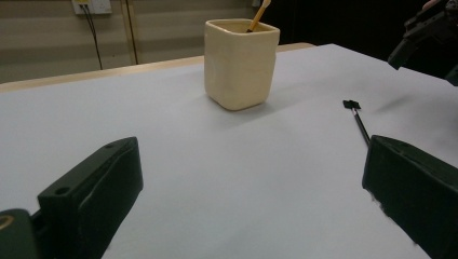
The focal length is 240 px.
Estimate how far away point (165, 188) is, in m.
0.22
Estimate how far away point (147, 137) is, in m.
0.28
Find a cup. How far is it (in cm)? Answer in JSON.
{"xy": [239, 63], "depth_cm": 29.3}
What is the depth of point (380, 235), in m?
0.20
